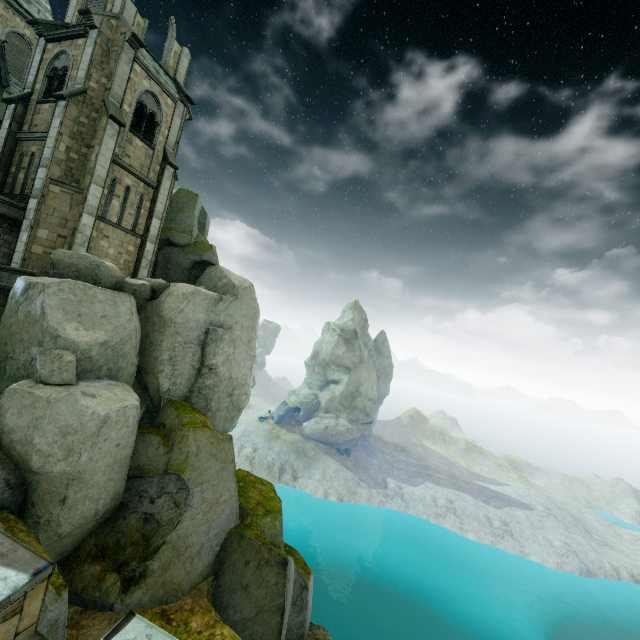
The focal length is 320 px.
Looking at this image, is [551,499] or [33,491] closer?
[33,491]

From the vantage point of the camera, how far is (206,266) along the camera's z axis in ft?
82.4

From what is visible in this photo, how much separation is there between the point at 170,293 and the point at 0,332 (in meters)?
7.25

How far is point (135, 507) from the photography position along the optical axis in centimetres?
1459

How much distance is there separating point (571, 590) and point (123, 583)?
173 ft

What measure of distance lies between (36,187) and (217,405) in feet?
48.8

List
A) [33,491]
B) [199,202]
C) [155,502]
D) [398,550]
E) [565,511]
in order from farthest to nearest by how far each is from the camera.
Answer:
[565,511] > [398,550] > [199,202] > [155,502] > [33,491]

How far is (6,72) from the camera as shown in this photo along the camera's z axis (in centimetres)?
1456

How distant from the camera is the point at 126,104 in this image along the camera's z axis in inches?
725

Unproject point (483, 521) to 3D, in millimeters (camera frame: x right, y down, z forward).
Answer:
(23982, 29556, 46938)

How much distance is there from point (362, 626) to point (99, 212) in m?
47.2

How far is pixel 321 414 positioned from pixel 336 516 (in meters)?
17.6

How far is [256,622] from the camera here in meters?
14.8

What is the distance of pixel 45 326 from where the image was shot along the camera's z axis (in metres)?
13.3

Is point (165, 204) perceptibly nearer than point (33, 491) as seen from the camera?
No

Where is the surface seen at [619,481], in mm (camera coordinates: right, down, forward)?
(67446, 36369, 72062)

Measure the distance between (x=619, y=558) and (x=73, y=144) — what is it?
7510cm

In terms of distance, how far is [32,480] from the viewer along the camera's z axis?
11398 mm

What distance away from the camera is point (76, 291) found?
1479cm

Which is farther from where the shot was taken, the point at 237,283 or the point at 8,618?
the point at 237,283

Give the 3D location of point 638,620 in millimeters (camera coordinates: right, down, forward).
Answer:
(39346, 37122, 39531)

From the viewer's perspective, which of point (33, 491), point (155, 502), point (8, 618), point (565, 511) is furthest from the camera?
point (565, 511)

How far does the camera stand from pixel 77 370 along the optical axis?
543 inches
